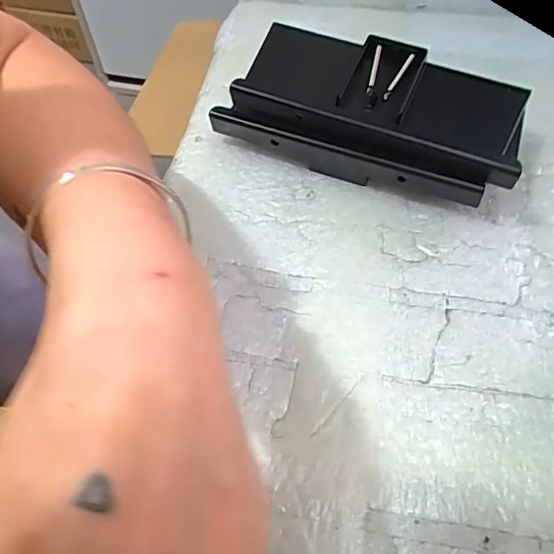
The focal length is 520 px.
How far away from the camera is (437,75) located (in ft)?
1.02

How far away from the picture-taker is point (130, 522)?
116 millimetres

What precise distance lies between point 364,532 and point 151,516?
0.418ft

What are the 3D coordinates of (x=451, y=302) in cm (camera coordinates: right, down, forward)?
(9.1, 1.3, 27.1)

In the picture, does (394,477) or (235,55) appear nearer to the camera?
(394,477)

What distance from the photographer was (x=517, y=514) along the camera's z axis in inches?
8.51

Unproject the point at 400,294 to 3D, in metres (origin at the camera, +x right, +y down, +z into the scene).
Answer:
(0.065, 0.009, 0.277)

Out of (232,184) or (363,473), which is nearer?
(363,473)

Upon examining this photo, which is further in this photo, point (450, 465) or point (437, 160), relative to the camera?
point (437, 160)

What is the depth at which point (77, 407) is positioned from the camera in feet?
0.40

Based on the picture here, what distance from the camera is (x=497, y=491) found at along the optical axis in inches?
8.69

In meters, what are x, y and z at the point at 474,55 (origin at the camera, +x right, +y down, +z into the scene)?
(0.143, -0.161, 0.378)

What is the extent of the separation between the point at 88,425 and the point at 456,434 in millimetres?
174

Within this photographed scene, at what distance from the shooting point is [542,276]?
0.919 ft

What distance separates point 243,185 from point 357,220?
2.89 inches

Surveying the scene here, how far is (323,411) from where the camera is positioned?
9.58 inches

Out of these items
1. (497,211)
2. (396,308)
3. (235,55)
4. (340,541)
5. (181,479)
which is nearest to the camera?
(181,479)

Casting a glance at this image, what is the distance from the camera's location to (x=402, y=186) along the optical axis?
0.30 meters

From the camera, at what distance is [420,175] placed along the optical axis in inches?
11.34

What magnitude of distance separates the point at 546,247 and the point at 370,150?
0.364 feet

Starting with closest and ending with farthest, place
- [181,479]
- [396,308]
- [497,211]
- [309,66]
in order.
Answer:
[181,479], [396,308], [497,211], [309,66]

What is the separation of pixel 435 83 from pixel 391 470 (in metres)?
0.22

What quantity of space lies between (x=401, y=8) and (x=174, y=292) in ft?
1.22
